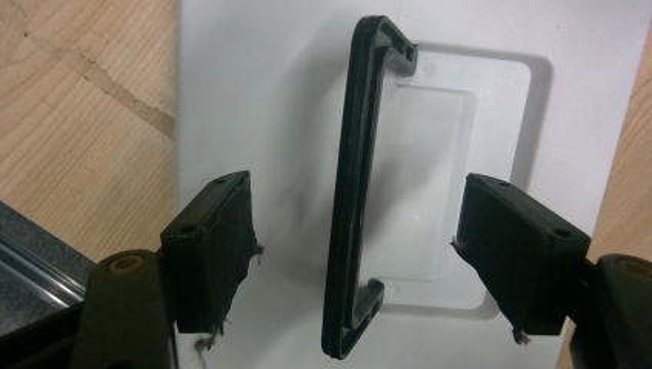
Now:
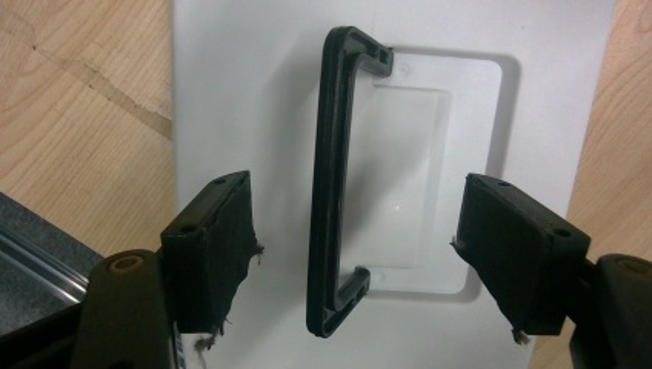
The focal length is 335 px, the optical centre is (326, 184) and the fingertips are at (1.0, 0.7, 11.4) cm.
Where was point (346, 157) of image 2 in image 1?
[371, 158]
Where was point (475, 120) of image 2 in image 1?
[501, 124]
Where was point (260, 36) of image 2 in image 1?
[275, 27]
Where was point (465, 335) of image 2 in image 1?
[483, 354]
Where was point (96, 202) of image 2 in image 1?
[88, 203]
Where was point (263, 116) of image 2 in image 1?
[275, 113]
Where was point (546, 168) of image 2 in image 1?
[575, 176]
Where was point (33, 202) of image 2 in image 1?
[18, 202]
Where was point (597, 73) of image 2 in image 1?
[633, 78]
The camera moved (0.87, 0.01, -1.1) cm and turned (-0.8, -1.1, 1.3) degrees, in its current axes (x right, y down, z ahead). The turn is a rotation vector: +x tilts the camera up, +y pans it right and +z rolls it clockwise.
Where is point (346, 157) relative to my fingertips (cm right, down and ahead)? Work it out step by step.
In image 1: (371, 158)
Lens distortion: small
Without the rotation = (371, 158) rotated by (0.8, 1.1, -1.3) degrees = (377, 152)
Parallax in x = 377 - 346 = 31 px
Pixels from centre = 377 - 326 = 51 px
Depth = (focal length * move right - pixels from centre * move ahead) / parallax = (335 * 0.87 - 51 * (-1.1)) / 31 = (291.45 - (-56.1)) / 31 = 347.55 / 31 = 11.2 cm
Right of the camera = (x - centre x) * depth / focal length = (346 - 326) * 11.2 / 335 = 0.7 cm
Down from the camera = (y - centre y) * depth / focal length = (157 - 184) * 11.2 / 335 = -0.9 cm
From the fingertips = (right, down, depth) - fingertips = (0.7, -0.9, 11.2) - (1.0, 0.7, 11.4) = (-0.3, -1.6, -0.2) cm
Would closing now pinch that exact spot? maybe
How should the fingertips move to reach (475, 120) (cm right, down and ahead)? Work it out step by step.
In image 1: (501, 124)
Lens distortion: small
Without the rotation = (501, 124) rotated by (0.8, 1.1, -1.3) degrees = (508, 114)
Parallax in x = 508 - 475 = 33 px
Pixels from centre = 508 - 326 = 182 px
Depth = (focal length * move right - pixels from centre * move ahead) / parallax = (335 * 0.87 - 182 * (-1.1)) / 33 = (291.45 - (-200.2)) / 33 = 491.65 / 33 = 14.9 cm
Right of the camera = (x - centre x) * depth / focal length = (475 - 326) * 14.9 / 335 = 6.6 cm
Down from the camera = (y - centre y) * depth / focal length = (120 - 184) * 14.9 / 335 = -2.8 cm
From the fingertips = (right, down, depth) - fingertips = (6.6, -2.8, 14.9) - (1.0, 0.7, 11.4) = (5.6, -3.5, 3.5) cm
Would closing now pinch that exact spot? no
